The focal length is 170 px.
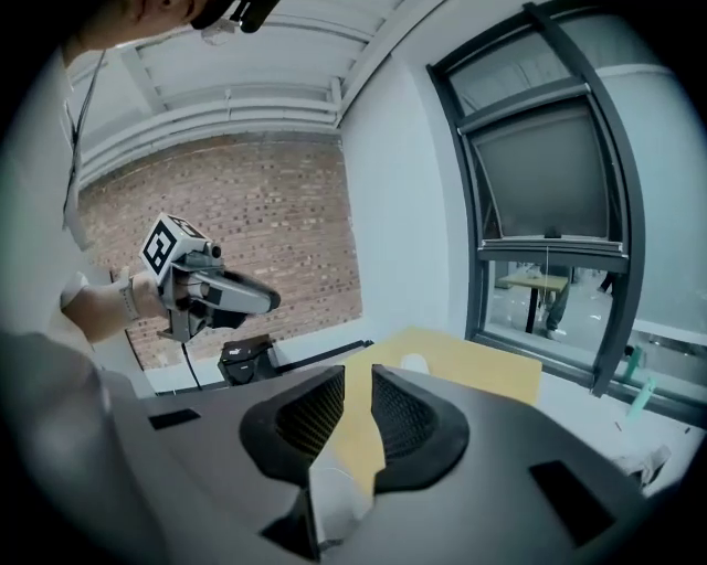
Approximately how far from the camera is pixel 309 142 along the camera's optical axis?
1439 mm

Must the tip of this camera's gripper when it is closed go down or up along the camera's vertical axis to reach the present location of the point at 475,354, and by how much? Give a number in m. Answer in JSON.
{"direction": "down", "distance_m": 0.203}

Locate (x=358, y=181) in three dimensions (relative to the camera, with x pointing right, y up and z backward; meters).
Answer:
(0.046, 0.995, -1.477)

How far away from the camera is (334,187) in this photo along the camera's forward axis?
1.628 m

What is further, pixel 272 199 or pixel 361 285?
pixel 361 285

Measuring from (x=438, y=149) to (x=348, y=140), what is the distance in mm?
1162

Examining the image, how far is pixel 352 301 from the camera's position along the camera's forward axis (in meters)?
1.892

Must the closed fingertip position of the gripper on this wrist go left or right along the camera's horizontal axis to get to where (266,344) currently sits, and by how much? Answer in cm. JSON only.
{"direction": "left", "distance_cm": 68.1}

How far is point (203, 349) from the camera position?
124.5cm

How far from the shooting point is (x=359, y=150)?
1.337 m

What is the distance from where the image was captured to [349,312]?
189.4 cm

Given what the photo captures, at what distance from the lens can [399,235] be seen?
1.165 metres

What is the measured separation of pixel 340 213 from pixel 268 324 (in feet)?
4.473

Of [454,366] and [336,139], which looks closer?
[454,366]

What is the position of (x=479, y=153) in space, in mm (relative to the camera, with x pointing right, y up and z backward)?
(850, 875, -792)

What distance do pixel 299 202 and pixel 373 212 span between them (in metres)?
0.737

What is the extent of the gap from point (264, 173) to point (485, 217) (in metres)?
1.871

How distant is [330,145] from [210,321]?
208.5cm

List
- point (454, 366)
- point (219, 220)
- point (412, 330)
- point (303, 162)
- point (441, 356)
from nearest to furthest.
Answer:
point (454, 366)
point (441, 356)
point (412, 330)
point (219, 220)
point (303, 162)

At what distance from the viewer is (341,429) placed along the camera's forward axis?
13.50 inches

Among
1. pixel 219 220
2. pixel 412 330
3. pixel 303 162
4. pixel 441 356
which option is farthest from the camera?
pixel 303 162

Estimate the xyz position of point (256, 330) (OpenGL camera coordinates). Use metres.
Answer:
(-0.948, -0.460, -1.472)

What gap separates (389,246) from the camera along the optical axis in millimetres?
1293

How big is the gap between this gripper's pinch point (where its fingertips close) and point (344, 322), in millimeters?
1820

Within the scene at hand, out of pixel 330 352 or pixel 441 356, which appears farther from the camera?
pixel 330 352

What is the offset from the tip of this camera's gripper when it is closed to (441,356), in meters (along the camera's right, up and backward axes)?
(0.324, -0.214, -0.431)

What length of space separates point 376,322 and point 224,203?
1.880 m
